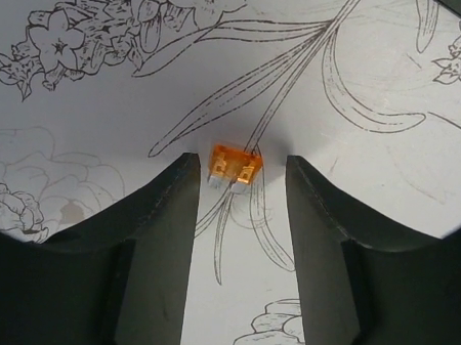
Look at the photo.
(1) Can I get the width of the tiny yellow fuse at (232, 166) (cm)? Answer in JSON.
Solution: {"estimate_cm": 1.9}
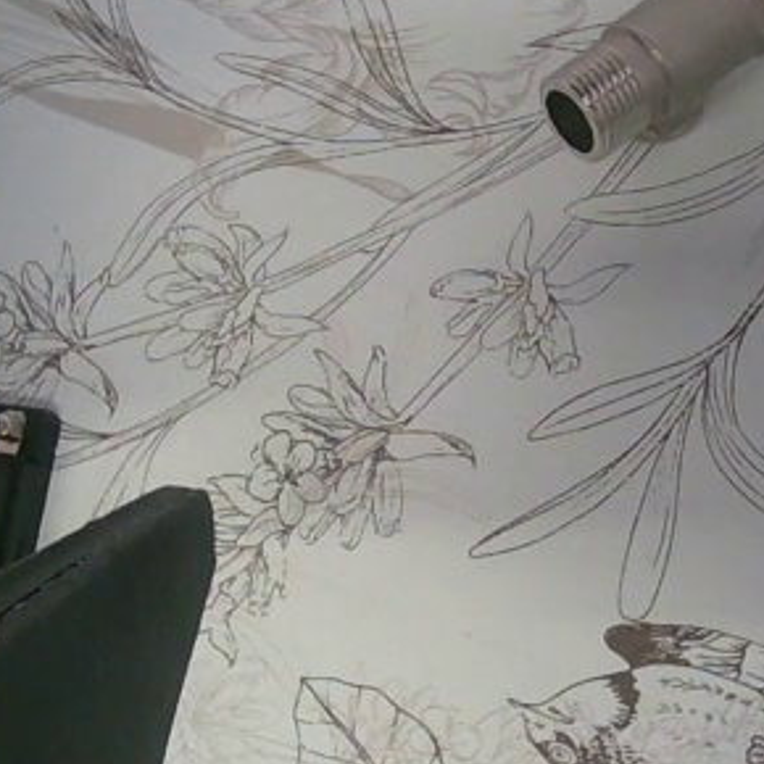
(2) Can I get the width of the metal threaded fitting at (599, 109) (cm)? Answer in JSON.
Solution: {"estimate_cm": 2.0}
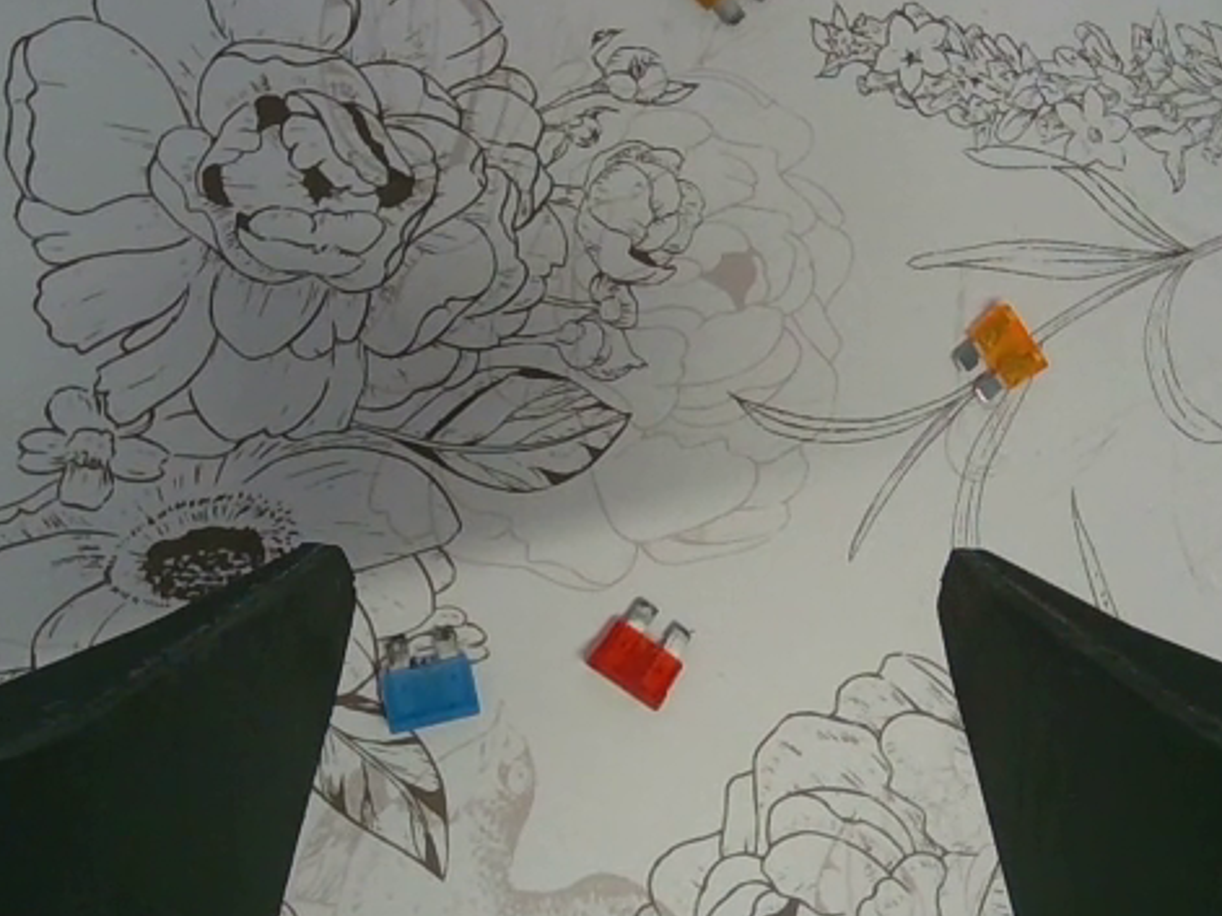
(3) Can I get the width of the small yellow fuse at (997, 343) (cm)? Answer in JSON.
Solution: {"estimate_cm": 1.9}
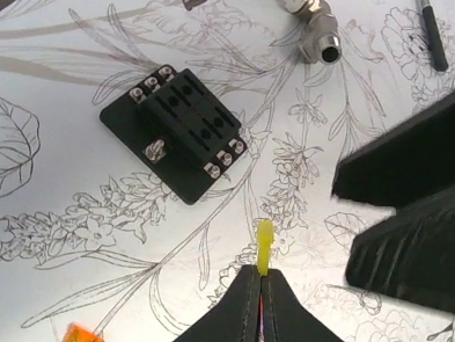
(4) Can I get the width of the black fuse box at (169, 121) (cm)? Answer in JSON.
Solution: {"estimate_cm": 8.4}
